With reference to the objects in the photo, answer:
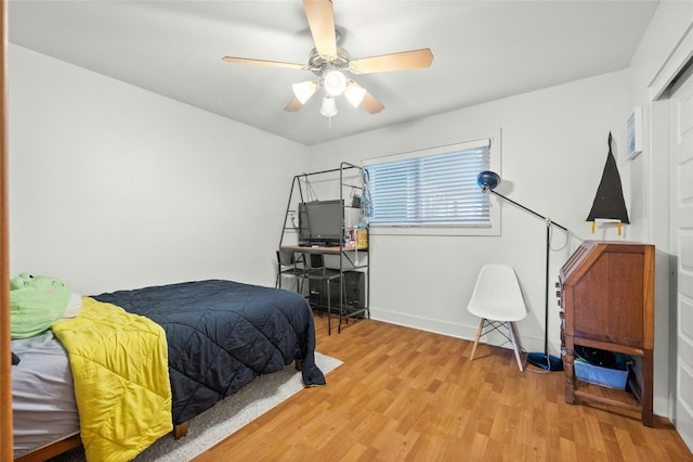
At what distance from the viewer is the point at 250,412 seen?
179 cm

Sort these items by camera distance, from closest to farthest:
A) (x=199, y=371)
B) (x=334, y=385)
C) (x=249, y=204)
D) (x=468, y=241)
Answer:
(x=199, y=371), (x=334, y=385), (x=468, y=241), (x=249, y=204)

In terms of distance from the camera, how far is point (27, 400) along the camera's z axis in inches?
44.6

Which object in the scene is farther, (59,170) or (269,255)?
(269,255)

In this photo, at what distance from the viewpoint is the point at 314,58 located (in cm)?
178

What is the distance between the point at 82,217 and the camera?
2.30 metres

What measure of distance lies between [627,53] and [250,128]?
3.51 meters

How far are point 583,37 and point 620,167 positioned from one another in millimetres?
1040

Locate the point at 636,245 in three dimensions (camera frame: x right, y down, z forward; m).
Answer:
(1.69, 0.09, 1.70)

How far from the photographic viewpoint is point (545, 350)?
8.30ft

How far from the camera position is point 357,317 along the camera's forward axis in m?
3.67

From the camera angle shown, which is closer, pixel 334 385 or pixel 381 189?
pixel 334 385

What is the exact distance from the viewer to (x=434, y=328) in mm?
3172

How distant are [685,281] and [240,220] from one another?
3.66 metres

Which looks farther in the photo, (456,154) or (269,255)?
(269,255)

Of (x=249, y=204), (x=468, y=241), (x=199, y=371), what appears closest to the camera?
(x=199, y=371)

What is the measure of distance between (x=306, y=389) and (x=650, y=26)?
3.19m

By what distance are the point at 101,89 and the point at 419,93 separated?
271 cm

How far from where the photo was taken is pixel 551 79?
2432mm

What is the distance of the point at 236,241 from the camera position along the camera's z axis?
11.3 ft

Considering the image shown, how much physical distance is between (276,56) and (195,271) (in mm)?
2206

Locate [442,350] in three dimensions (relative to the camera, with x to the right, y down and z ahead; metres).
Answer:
(0.90, 1.12, 2.71)

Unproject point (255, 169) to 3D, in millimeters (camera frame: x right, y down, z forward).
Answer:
(-1147, -767, 3639)
